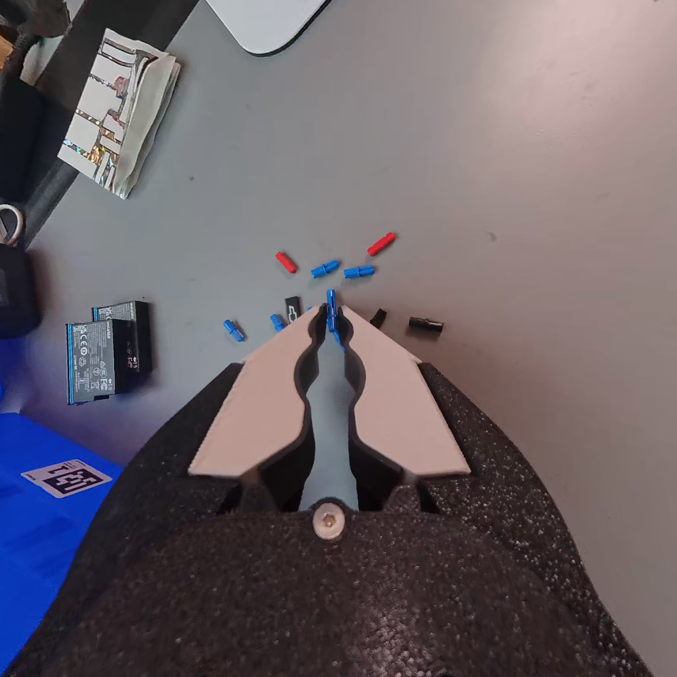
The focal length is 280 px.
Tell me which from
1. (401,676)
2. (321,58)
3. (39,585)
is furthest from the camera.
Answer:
(321,58)

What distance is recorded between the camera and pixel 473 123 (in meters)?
0.138

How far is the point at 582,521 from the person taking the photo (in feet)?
0.390

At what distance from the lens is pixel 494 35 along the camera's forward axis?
0.135 meters

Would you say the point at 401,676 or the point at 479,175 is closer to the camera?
the point at 401,676

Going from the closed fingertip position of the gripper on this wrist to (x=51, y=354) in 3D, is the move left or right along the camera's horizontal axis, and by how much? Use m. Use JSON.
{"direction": "left", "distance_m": 0.244}

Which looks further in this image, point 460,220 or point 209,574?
point 460,220

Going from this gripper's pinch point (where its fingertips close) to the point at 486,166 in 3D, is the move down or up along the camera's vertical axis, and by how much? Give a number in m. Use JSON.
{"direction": "up", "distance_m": 0.067}

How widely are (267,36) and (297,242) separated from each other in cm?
13.0

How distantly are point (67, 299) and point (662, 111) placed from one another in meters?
0.380

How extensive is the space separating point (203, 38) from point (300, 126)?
11.0cm

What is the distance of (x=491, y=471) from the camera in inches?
2.52

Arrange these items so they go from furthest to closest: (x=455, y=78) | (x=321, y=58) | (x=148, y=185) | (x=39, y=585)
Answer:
(x=148, y=185), (x=321, y=58), (x=455, y=78), (x=39, y=585)

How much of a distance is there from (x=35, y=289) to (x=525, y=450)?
38.5 centimetres

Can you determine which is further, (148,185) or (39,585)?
(148,185)

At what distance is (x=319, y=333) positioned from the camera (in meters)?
0.111

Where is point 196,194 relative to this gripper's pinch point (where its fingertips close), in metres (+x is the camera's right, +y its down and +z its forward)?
(-0.097, -0.084, 0.042)

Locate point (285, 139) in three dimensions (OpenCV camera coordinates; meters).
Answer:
(-0.032, -0.121, 0.172)

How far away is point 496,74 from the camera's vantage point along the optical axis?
135 mm

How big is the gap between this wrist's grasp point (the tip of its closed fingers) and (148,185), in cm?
18.1

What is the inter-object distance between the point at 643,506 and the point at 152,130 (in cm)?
35.0

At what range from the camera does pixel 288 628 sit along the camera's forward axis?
0.132ft

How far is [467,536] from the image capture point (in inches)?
1.96

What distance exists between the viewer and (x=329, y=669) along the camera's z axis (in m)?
0.037

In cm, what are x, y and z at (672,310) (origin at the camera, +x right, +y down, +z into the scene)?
(13.1, -1.1, 11.1)

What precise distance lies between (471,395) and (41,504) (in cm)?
23.2

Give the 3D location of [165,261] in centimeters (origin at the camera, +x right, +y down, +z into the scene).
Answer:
(-12.3, -5.5, 20.2)
